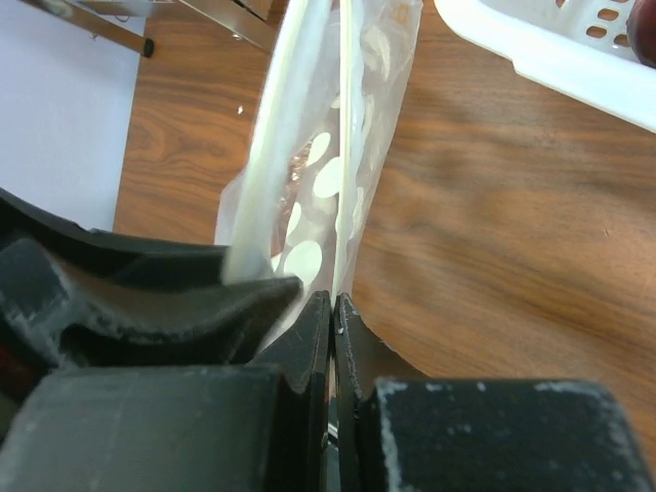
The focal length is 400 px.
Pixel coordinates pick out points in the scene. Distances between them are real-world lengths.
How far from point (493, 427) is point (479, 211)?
10.05 inches

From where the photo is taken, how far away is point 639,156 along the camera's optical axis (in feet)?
0.71

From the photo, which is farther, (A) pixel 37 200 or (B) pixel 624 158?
(A) pixel 37 200

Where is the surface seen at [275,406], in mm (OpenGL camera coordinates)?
(-5, -14, -36)

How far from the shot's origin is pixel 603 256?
22.7 centimetres

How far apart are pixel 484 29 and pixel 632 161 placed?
12.3cm

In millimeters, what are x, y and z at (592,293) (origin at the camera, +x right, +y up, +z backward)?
(148, -24, -230)

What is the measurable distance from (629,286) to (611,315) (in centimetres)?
1.9

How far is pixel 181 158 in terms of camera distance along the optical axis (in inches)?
18.43

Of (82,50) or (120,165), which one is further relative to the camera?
(120,165)

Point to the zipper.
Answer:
(277, 133)

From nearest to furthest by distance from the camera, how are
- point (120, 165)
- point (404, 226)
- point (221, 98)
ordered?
point (404, 226)
point (221, 98)
point (120, 165)

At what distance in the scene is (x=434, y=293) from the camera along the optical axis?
0.29m

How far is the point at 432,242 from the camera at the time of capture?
288mm

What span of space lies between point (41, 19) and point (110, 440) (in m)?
0.59

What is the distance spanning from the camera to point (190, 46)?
459 mm

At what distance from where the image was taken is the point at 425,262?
291 mm

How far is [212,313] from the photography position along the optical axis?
0.12 m
